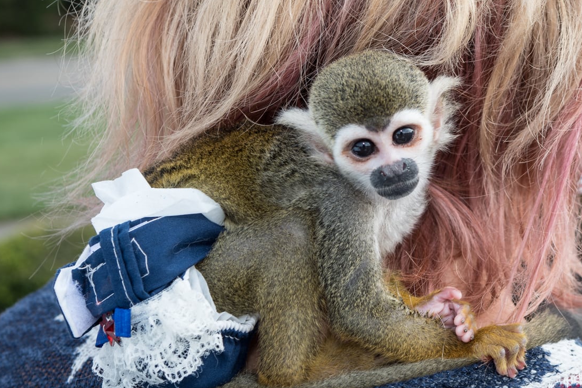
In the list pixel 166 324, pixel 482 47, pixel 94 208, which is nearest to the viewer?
pixel 166 324

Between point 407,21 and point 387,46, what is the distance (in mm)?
73

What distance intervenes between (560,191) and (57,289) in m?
0.78

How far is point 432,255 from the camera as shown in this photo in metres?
1.20

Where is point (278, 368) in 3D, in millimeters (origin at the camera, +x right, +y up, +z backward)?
(-20, -279, -1071)

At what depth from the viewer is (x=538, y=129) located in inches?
41.3

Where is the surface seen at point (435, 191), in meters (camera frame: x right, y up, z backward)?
(0.26, 0.00, -1.19)

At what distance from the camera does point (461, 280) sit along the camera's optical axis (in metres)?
1.19

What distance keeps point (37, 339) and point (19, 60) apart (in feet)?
44.5

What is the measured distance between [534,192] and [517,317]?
220 millimetres

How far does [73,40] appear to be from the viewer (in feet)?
4.89

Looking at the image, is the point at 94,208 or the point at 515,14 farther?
the point at 94,208

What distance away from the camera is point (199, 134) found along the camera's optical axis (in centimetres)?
117

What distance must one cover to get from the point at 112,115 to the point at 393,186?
0.55 metres

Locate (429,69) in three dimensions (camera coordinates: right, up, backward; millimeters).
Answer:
(243, 217, -1175)

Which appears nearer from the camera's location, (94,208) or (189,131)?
(189,131)

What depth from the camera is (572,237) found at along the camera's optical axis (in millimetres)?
1140

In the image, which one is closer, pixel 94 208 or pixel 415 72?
pixel 415 72

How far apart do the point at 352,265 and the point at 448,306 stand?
0.18 m

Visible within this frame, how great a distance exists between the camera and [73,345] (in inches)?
49.7

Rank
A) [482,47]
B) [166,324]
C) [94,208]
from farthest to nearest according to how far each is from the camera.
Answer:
[94,208]
[482,47]
[166,324]

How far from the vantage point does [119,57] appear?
1209 mm

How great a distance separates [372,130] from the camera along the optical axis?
1148 millimetres
